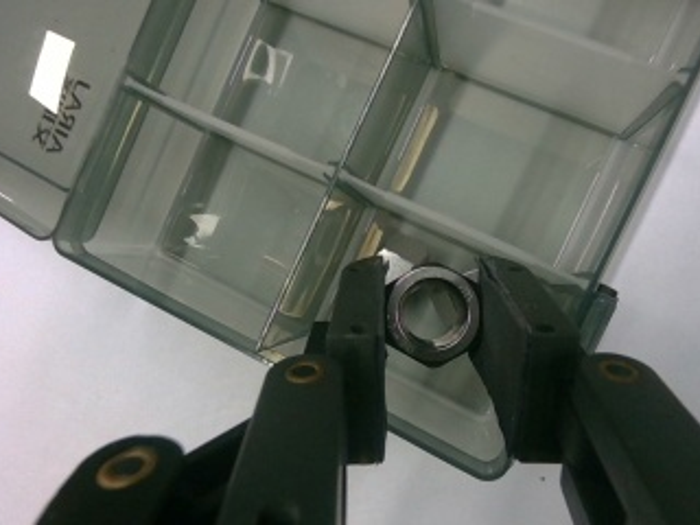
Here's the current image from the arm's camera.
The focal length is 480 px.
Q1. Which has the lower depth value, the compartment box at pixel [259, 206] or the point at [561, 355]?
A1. the point at [561, 355]

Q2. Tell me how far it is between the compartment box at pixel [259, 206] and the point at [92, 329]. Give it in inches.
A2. about 3.0 inches

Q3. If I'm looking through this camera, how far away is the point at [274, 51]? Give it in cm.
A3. about 16.4 centimetres

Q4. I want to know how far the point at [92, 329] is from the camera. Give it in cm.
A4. about 18.0 centimetres

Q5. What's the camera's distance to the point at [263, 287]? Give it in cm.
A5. about 16.4 centimetres

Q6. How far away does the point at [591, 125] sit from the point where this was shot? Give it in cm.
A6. about 13.8 centimetres

